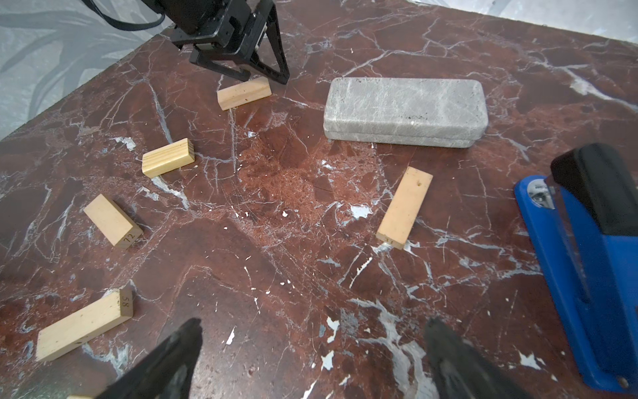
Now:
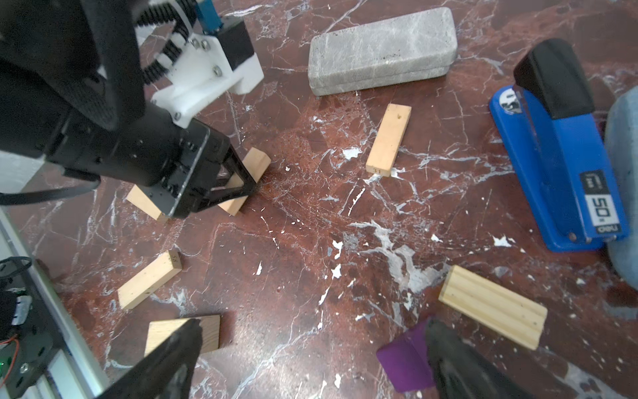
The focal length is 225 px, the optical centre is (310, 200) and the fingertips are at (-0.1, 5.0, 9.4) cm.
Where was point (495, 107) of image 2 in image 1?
[522, 195]
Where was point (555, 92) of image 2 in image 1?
[607, 204]
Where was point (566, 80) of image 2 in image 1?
[617, 192]
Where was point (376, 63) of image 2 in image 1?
[401, 121]
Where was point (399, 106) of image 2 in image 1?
[420, 172]
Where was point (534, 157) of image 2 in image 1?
[566, 263]
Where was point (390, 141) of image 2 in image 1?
[408, 209]
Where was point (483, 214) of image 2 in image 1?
[507, 319]
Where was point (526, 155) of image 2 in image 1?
[557, 259]
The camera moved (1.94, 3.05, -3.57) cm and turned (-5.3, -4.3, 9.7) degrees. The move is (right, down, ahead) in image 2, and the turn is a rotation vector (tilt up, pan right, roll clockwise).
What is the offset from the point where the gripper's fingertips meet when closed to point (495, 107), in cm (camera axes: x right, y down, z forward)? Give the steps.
Match in image 1: (522, 195)
Lens distortion: small
With the camera's turn undone = (522, 195) rotated by (5.3, 4.3, -9.7) degrees = (554, 132)
Parallax in x = 554 - 495 = 59 px
Pixels from centre = 554 - 310 = 244 px
Depth = (focal length * move right - pixels from centre * move ahead) / parallax = (225 * 1.94 - 244 * (-3.57)) / 59 = (436.5 - (-871.08)) / 59 = 1307.58 / 59 = 22.2 cm
Right of the camera ~ 18.3 cm
Down from the camera ~ -8.6 cm
Offset = (right, down, depth) - fingertips = (18.3, -8.6, 22.2) - (-0.1, 5.0, 9.4) = (18.4, -13.6, 12.8) cm
Would closing now pinch that exact spot? no
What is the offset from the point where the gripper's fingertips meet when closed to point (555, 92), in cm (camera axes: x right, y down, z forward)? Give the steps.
Match in image 1: (607, 204)
Lens distortion: small
With the camera's turn undone = (607, 204) rotated by (5.3, 4.3, -9.7) degrees = (657, 124)
Parallax in x = 657 - 555 = 102 px
Pixels from centre = 657 - 310 = 347 px
Depth = (focal length * move right - pixels from centre * move ahead) / parallax = (225 * 1.94 - 347 * (-3.57)) / 102 = (436.5 - (-1238.79)) / 102 = 1675.29 / 102 = 16.4 cm
Right of the camera ~ 17.9 cm
Down from the camera ~ -7.5 cm
Offset = (right, down, depth) - fingertips = (17.9, -7.5, 16.4) - (-0.1, 5.0, 9.4) = (18.0, -12.5, 7.0) cm
Would closing now pinch that exact spot? no
